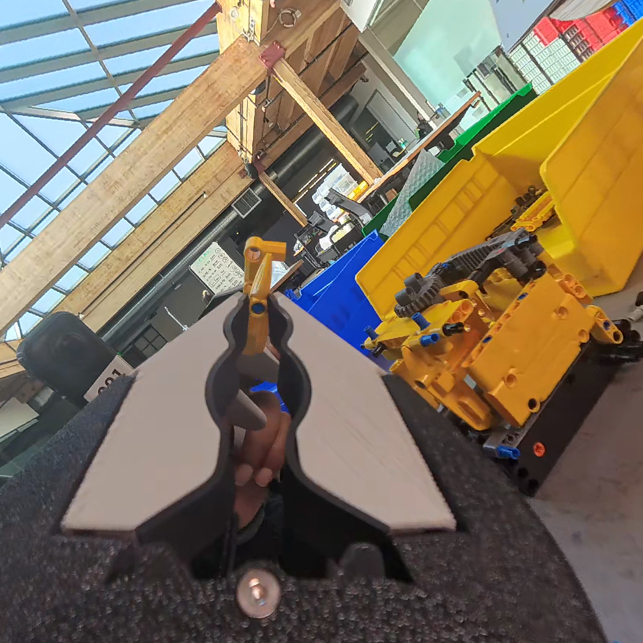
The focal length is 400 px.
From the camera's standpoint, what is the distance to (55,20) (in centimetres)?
420.0

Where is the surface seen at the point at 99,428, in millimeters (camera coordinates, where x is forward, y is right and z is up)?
(74, -46, -22)

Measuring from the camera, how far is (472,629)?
0.050 meters

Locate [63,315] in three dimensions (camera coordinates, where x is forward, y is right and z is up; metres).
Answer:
(0.243, -0.175, 0.003)

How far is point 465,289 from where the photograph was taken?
214mm

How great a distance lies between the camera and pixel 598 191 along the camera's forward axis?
29.4 cm

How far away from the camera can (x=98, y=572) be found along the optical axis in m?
0.051

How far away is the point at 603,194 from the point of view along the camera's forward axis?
296 millimetres

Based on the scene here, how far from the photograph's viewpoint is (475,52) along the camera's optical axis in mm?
5010

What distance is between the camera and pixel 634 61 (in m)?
0.340

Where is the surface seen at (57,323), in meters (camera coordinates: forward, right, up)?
(0.238, -0.176, -0.002)

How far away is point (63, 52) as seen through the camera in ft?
15.064
